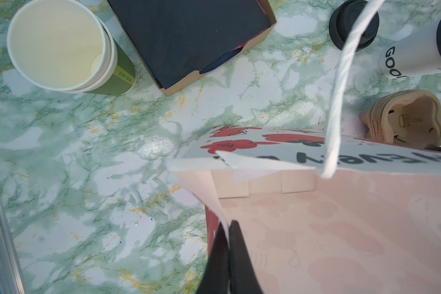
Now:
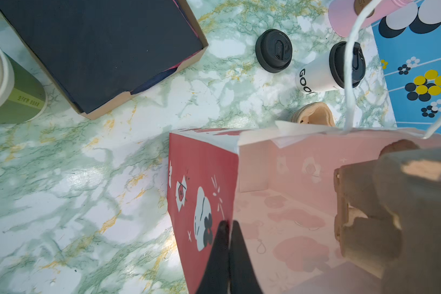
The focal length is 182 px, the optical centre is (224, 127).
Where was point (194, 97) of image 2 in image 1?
[256, 78]
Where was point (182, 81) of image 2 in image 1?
[245, 62]
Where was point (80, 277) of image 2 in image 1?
[154, 225]
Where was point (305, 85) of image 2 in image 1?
[392, 68]
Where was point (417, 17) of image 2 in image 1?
out of view
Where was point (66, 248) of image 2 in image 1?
[146, 199]
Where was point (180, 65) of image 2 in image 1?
[245, 46]
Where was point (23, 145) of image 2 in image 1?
[120, 114]
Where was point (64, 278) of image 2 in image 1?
[144, 222]
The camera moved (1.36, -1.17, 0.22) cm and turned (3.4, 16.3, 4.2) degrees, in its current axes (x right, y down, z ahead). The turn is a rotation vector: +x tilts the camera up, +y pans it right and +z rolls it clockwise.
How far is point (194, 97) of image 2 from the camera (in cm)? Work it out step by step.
Same point in image 1: (256, 78)
Lens distortion: small
Corrected for the turn = (256, 78) rotated by (-3.4, -16.3, -4.2) degrees = (201, 89)
Shift in y = 89 - 97 = -8 px, too small to triangulate
Estimated depth ~ 34.6 cm
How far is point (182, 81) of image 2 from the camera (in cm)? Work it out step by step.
Same point in image 1: (245, 62)
Lens distortion: small
Corrected for the turn = (245, 62) rotated by (-3.4, -16.3, -4.2) degrees = (189, 74)
Shift in x = 189 - 182 = 7 px, too small to triangulate
Estimated depth ~ 33.8 cm
